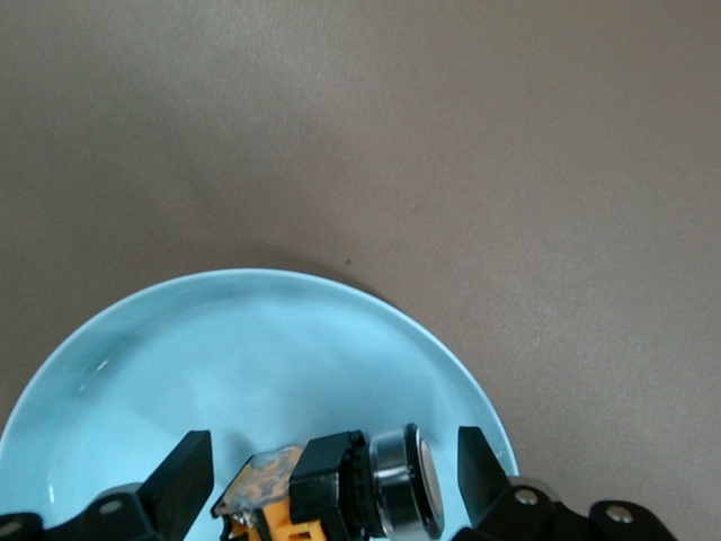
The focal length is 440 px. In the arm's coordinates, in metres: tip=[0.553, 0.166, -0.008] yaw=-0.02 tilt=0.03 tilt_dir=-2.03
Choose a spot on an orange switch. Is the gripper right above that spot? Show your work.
Orange switch: at (328, 488)
Spot straight below the gripper: (336, 440)
Error right in the picture ≈ 0.000 m
Error up in the picture ≈ 0.001 m
Picture right, in the arm's axes = (cos(yaw), sin(yaw)) = (cos(-0.02), sin(-0.02)) = (1.000, -0.020)
Picture up, in the arm's axes = (-sin(yaw), cos(yaw)) = (0.020, 1.000)
Move = error right * picture right + error up * picture up = 0.000 * (1.000, -0.020) + 0.001 * (0.020, 1.000) = (0.000, 0.001) m
Goal = tip + move = (0.553, 0.166) + (0.000, 0.001) = (0.553, 0.167) m
Length of the move = sqrt(0.000^2 + 0.001^2) = 0.001 m
Lined up (within 0.02 m)? 0.001 < 0.02, so yes
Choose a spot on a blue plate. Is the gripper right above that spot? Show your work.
Blue plate: at (249, 351)
Spot straight below the gripper: (336, 440)
Error right in the picture ≈ -0.032 m
Error up in the picture ≈ 0.034 m
Picture right, in the arm's axes = (cos(yaw), sin(yaw)) = (cos(-0.02), sin(-0.02)) = (1.000, -0.020)
Picture up, in the arm's axes = (-sin(yaw), cos(yaw)) = (0.020, 1.000)
Move = error right * picture right + error up * picture up = -0.032 * (1.000, -0.020) + 0.034 * (0.020, 1.000) = (-0.031, 0.035) m
Goal = tip + move = (0.553, 0.166) + (-0.031, 0.035) = (0.522, 0.201) m
Length of the move = sqrt((-0.031)^2 + 0.035^2) = 0.047 m
Lined up (within 0.02 m)? 0.047 >= 0.02, so no
